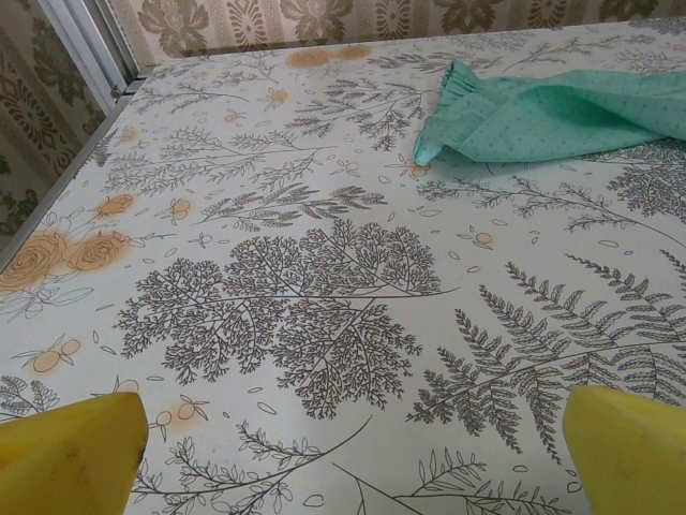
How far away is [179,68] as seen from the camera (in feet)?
1.258

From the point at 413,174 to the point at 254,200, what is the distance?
9.6 cm

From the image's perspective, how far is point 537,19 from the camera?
0.383m

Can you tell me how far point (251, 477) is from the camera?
0.149m

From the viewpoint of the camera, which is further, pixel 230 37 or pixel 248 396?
pixel 230 37

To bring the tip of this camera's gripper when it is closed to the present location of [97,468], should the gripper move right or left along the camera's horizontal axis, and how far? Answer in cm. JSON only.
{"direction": "left", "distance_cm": 4.9}

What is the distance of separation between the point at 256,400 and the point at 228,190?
0.456 feet

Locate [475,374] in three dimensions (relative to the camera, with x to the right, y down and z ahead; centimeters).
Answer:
(5.1, 4.6, 16.6)

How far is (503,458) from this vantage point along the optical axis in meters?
0.145

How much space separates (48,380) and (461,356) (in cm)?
18.0

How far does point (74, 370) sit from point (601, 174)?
0.287m

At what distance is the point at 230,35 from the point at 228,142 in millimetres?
185

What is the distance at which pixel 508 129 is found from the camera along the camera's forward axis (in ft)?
0.762

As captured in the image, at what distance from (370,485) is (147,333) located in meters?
0.121

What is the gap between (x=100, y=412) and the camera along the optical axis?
0.263 feet

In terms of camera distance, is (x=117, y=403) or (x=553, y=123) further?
(x=553, y=123)

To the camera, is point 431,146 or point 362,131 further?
point 362,131

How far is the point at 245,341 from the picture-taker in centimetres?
18.6

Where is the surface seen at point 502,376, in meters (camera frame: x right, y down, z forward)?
(0.061, 0.046, 0.164)

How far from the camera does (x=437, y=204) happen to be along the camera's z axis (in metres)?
0.231

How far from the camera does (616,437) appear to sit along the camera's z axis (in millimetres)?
76

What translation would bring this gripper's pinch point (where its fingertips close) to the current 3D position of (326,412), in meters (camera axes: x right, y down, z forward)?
(-0.010, 0.025, 0.068)

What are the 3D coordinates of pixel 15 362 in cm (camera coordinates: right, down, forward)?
(-15.3, 4.8, 19.1)

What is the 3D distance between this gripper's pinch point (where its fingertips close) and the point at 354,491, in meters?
0.067

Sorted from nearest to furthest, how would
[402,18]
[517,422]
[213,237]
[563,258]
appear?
[517,422]
[563,258]
[213,237]
[402,18]

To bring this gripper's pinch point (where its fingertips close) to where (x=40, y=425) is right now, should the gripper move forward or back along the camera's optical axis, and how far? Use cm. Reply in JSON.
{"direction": "back", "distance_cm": 1.8}

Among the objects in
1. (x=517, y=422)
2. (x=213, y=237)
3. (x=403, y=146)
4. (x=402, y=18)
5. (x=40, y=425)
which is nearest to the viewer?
(x=40, y=425)
